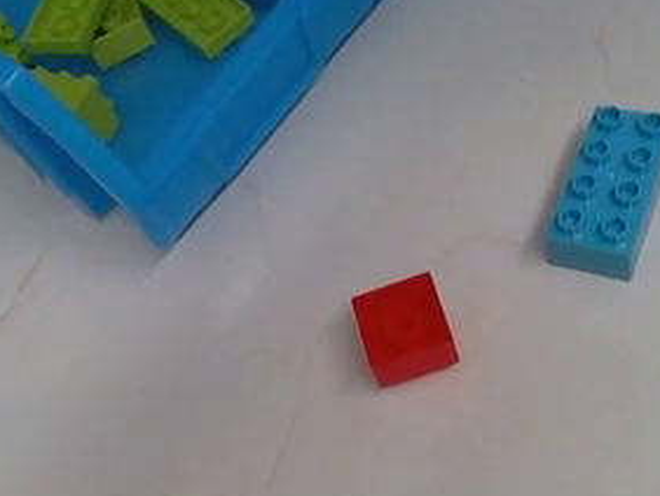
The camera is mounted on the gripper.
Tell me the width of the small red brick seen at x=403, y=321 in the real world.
32 mm.
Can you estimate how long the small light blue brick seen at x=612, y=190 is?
66 mm.
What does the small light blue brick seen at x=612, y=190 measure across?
32 mm.
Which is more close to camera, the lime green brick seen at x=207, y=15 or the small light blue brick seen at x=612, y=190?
The small light blue brick.
